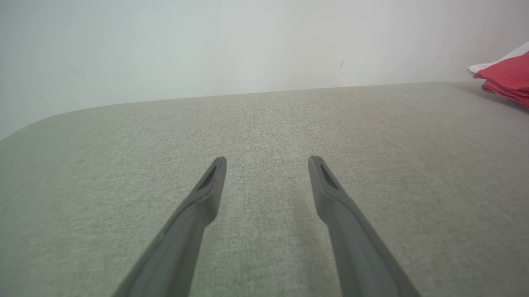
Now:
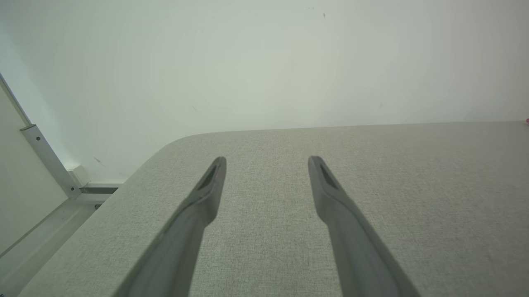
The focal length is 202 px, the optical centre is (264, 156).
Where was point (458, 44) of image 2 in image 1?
out of view
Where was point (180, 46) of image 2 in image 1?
out of view
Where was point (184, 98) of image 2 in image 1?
[57, 55]
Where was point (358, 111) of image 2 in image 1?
[314, 72]
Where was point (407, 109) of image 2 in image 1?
[372, 69]
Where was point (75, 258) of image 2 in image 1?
out of view
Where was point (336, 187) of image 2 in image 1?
on the gripper
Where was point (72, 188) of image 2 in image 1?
out of view
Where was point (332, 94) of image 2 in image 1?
[280, 47]
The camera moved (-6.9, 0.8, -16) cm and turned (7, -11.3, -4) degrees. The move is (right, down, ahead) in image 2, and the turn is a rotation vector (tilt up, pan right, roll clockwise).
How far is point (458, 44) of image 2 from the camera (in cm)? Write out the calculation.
Match in image 1: out of view, so can't triangulate
Estimated depth ≈ 52.1 cm
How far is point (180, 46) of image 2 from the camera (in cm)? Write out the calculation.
Match in image 1: out of view, so can't triangulate
Estimated depth ≈ 58.0 cm
